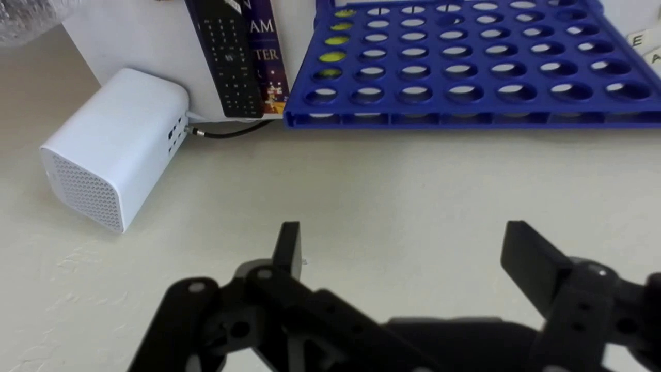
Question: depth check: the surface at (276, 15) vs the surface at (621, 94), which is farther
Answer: The surface at (276, 15)

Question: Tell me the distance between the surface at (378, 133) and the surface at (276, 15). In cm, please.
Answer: 23.9 cm

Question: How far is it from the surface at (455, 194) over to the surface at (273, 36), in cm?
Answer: 30.9 cm

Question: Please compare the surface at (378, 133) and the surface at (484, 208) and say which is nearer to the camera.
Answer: The surface at (484, 208)

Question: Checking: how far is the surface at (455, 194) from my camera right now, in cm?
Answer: 50.5 cm

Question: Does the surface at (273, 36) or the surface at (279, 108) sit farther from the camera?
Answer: The surface at (279, 108)

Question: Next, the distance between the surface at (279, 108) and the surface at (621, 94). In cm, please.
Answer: 39.4 cm

